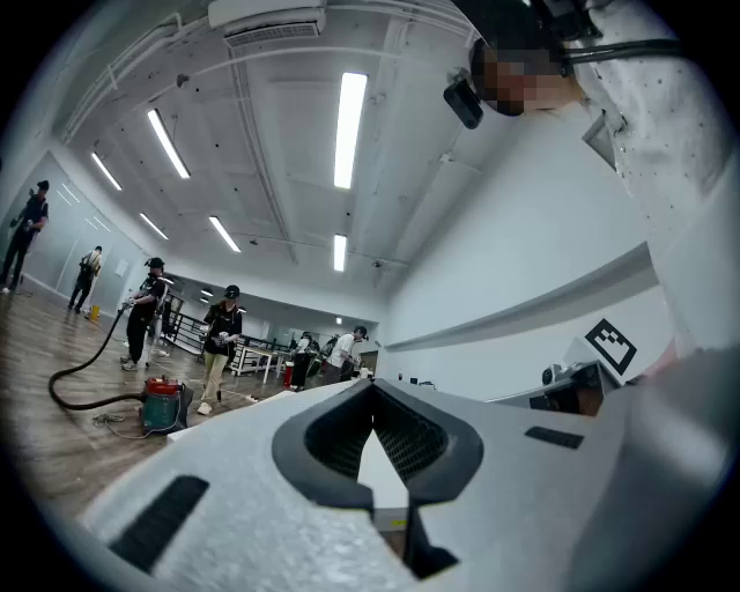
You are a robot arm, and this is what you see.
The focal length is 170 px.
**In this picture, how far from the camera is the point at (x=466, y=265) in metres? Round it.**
Approximately 1.8 meters.

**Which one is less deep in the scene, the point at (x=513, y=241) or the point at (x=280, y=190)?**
The point at (x=513, y=241).

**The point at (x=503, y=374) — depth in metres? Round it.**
Approximately 1.2 meters.

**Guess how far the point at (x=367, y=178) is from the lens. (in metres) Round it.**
Approximately 2.2 meters.

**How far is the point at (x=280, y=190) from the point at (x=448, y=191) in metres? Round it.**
Approximately 2.9 meters.

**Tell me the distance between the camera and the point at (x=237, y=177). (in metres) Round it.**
Approximately 2.6 meters.

